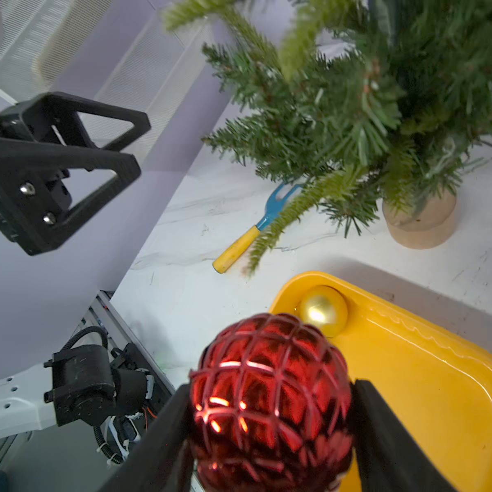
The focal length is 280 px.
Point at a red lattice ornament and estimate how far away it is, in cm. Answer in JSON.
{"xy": [270, 390], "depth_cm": 7.1}
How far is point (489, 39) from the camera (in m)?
0.129
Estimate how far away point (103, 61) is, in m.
0.542
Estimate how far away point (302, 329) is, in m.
0.086
